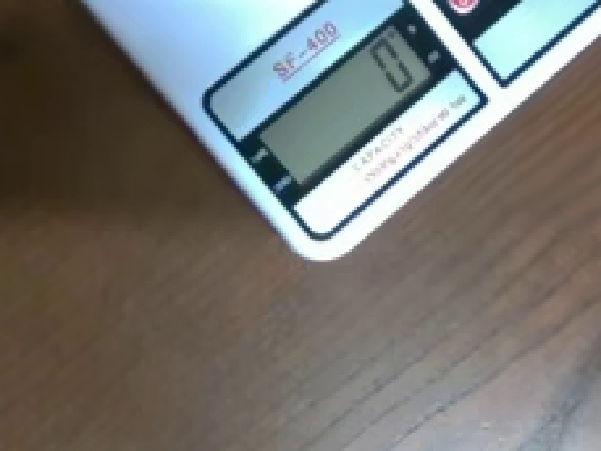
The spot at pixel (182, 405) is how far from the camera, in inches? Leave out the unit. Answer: 10.2
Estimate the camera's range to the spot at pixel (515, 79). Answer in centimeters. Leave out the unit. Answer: 25.7
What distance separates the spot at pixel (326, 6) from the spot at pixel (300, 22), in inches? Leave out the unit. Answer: 0.4
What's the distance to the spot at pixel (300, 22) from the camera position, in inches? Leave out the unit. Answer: 9.8
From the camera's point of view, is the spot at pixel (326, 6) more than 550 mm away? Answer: Nope.
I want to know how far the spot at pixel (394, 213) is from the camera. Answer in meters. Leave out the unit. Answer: 0.267
